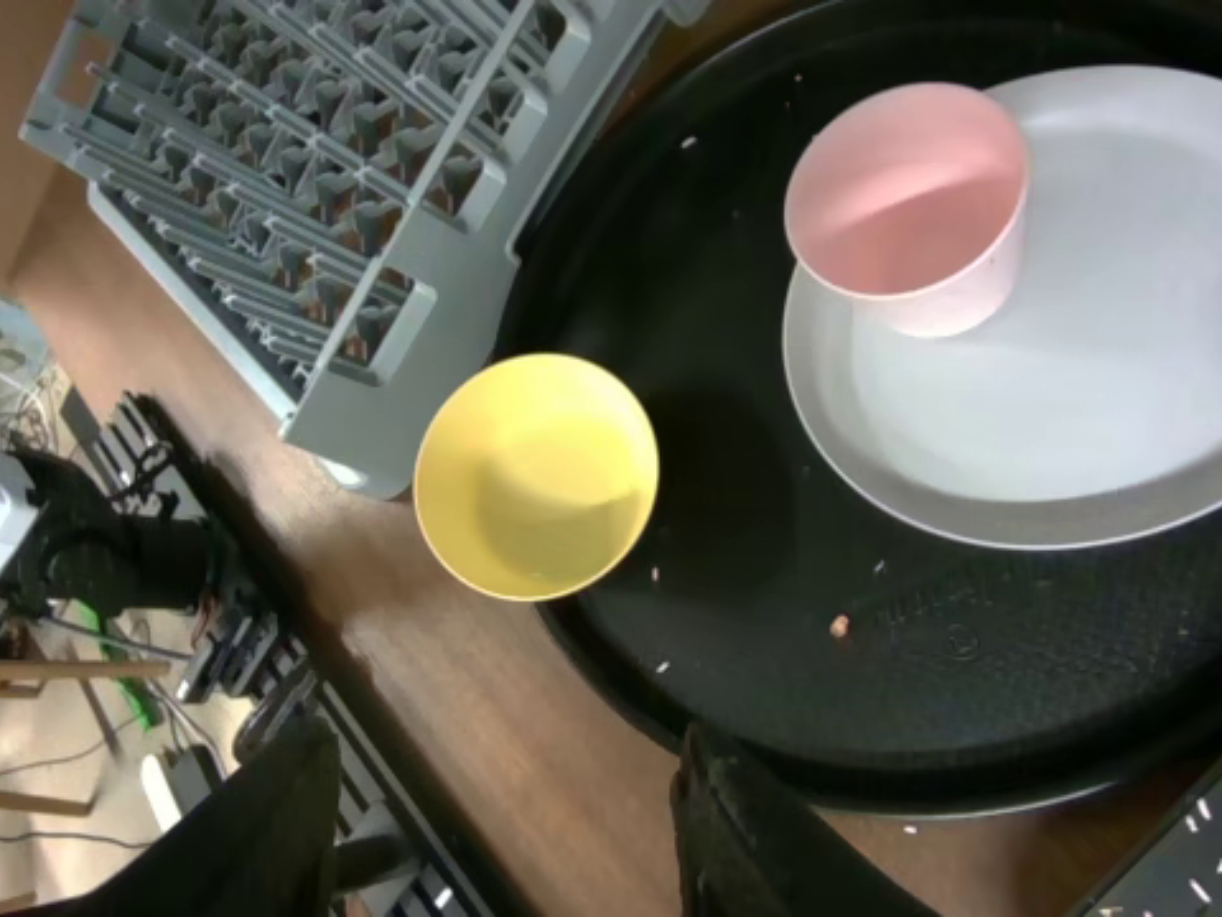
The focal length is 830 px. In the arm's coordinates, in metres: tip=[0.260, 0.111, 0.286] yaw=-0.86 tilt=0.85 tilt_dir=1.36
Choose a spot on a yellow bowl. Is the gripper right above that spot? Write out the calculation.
Yellow bowl: pixel (533, 477)
Spot straight below the gripper: (911, 674)
Gap right in the image: about -0.174 m
Gap up in the image: about 0.097 m
Image right, in the arm's axes = (cos(yaw), sin(yaw)) = (cos(-0.86), sin(-0.86)) = (0.652, -0.758)
Image up, in the arm's axes = (-sin(yaw), cos(yaw)) = (0.758, 0.652)
Move = gap right * image right + gap up * image up = -0.174 * (0.652, -0.758) + 0.097 * (0.758, 0.652) = (-0.040, 0.195) m
New position = tip + move = (0.260, 0.111) + (-0.040, 0.195) = (0.220, 0.306) m
Distance to move = sqrt((-0.040)^2 + 0.195^2) = 0.199 m
Lined up (within 0.02 m)? 0.199 >= 0.02, so no
